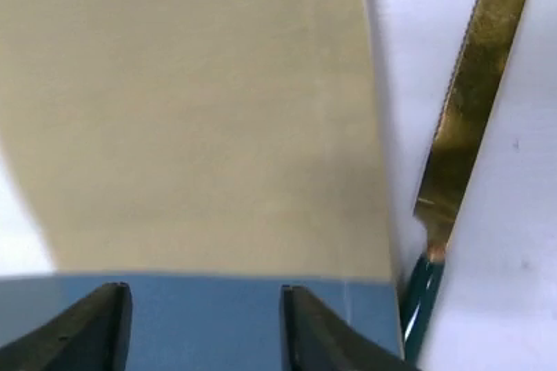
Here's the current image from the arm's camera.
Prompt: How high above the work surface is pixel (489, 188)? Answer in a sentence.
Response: Relative to the work surface, the height of pixel (489, 188) is 0.0 centimeters.

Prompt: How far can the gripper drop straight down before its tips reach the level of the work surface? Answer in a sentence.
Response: The tool tip's height over the work surface is 7.8 centimeters.

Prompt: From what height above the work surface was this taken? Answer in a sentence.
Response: The camera is 19.7 centimeters above the work surface.

